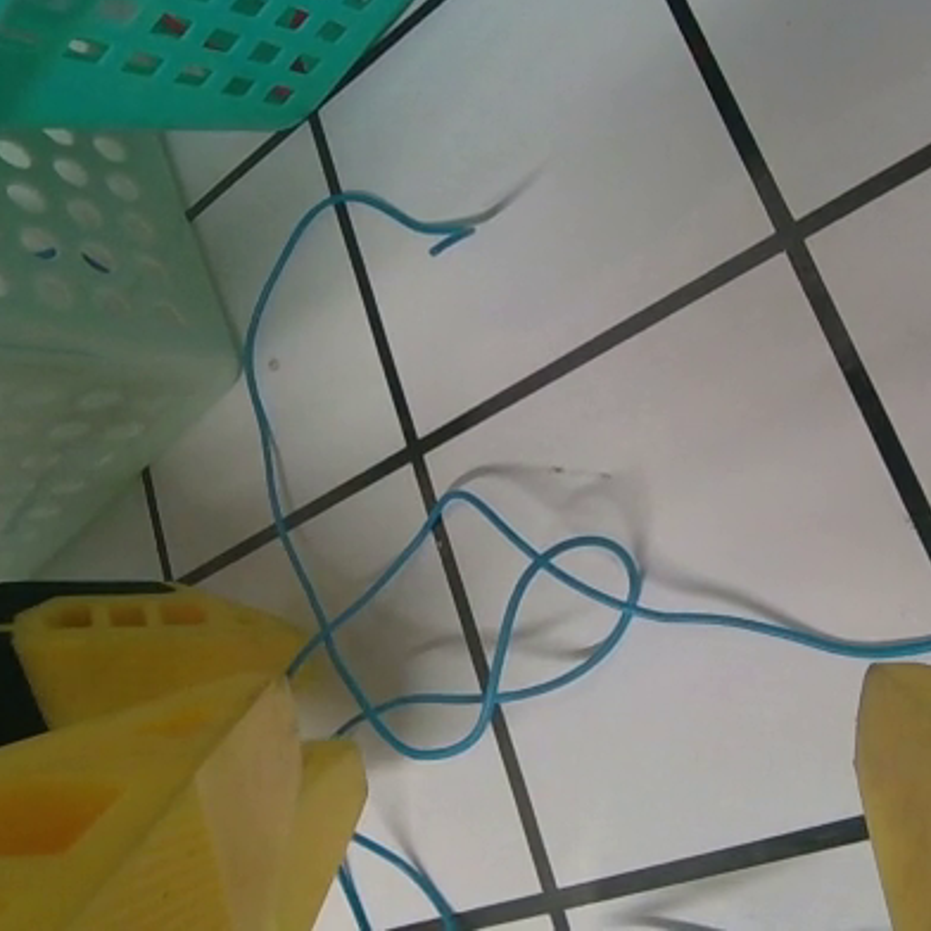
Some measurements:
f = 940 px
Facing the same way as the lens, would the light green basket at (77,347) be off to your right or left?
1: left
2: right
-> 1
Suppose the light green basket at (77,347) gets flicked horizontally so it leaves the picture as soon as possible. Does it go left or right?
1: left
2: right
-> 1
